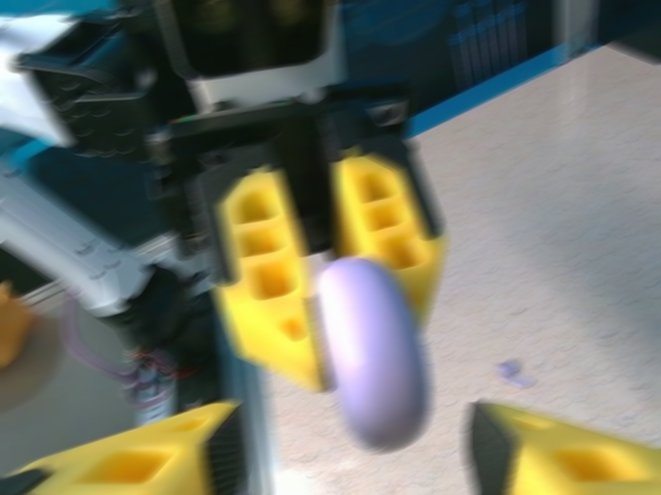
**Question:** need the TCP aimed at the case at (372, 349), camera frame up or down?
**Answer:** up

